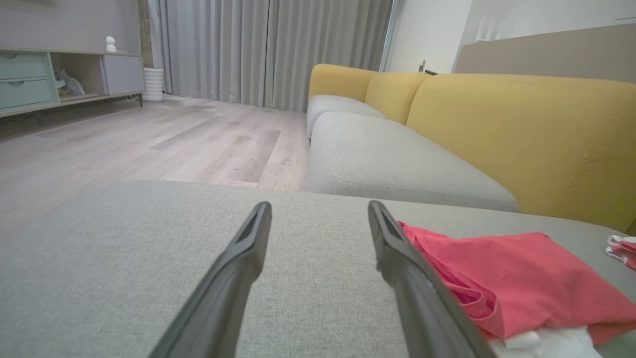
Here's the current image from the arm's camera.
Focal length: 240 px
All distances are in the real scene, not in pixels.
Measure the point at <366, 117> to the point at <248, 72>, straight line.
260.6 cm.

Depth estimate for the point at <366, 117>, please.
134.9 cm.

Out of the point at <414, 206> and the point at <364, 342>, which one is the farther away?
The point at <414, 206>.

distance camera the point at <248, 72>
330.4 cm.

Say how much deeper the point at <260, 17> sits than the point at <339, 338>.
286.1 cm.

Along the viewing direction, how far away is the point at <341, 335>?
18.3 cm.

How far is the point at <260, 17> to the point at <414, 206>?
355.7 cm.

